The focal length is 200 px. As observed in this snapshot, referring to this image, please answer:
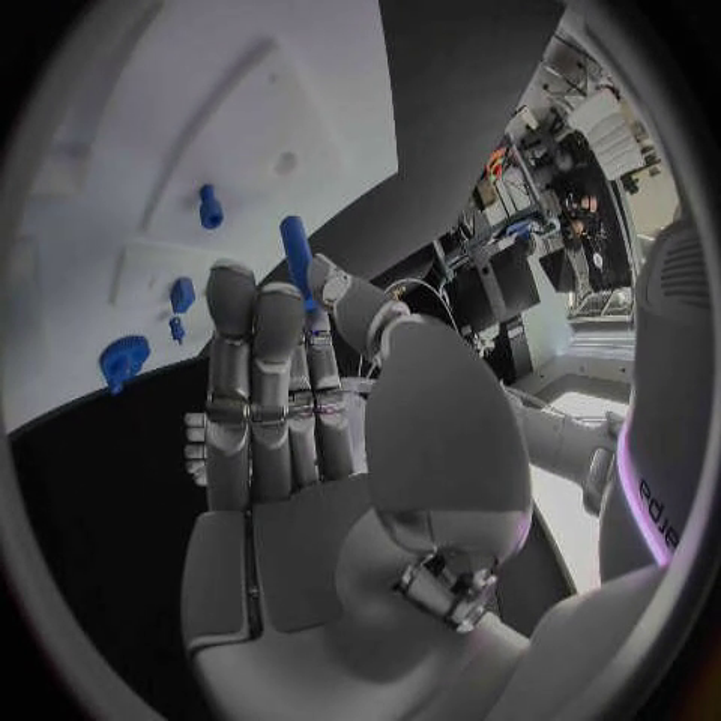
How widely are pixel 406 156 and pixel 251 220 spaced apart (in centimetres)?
15.6

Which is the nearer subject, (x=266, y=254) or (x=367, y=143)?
(x=367, y=143)

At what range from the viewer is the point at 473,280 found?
3.419ft

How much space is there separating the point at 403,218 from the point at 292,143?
254 millimetres

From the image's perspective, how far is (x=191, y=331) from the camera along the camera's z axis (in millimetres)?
223

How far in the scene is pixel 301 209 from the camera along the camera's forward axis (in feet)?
0.53

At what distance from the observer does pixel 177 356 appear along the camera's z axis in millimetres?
256

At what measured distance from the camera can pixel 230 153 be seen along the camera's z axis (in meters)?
0.08

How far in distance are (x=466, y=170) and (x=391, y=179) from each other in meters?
0.14

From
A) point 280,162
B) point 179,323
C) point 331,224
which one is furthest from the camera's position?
point 331,224

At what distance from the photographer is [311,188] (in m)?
0.14

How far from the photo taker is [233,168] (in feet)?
0.28

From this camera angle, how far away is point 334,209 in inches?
7.45

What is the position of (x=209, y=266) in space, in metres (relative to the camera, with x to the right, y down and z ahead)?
(-0.132, -0.068, 0.149)

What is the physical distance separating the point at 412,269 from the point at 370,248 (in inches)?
39.44

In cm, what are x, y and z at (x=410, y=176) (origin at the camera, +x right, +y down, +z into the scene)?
(6.7, -17.5, 19.9)

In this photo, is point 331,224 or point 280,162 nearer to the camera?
point 280,162

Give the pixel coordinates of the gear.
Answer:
(123, 359)

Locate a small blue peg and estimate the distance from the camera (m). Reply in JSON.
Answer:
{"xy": [209, 205], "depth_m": 0.079}
